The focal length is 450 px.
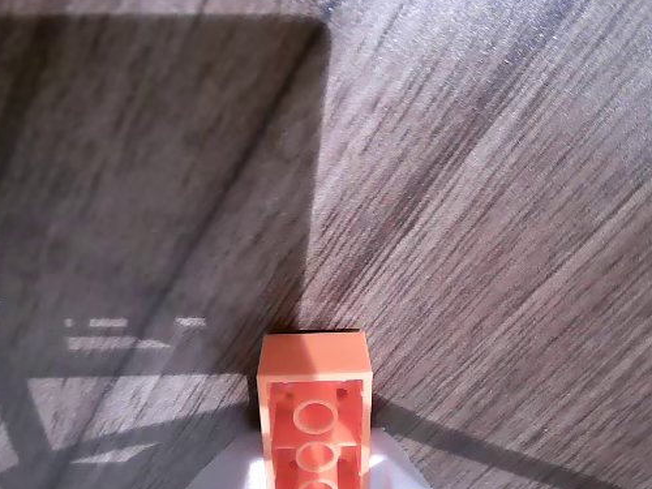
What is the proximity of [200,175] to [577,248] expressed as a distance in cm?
5.6

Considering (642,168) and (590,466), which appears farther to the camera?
(590,466)

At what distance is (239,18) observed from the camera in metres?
0.057

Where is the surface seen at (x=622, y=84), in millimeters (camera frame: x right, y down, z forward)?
(38, -20, 61)

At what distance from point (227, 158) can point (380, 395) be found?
47mm

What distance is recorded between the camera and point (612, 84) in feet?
0.201

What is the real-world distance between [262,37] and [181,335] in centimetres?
4.5

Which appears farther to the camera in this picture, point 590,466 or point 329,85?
point 590,466

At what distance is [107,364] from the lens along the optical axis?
2.89 inches

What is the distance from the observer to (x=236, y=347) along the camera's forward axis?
0.239 ft

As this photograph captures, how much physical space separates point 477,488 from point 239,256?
6.5cm

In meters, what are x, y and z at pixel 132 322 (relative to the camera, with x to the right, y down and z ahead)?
(-0.031, 0.013, 0.071)

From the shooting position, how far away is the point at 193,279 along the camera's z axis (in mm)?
69

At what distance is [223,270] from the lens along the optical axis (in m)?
0.068

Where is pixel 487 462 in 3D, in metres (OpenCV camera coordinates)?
(0.030, 0.041, 0.084)

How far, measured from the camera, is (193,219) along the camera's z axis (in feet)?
0.214

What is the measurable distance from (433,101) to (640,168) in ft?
0.100

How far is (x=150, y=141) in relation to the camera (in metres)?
0.061

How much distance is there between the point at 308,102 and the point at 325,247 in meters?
0.020

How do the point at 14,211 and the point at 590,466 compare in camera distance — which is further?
the point at 590,466

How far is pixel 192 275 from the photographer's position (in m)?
0.068
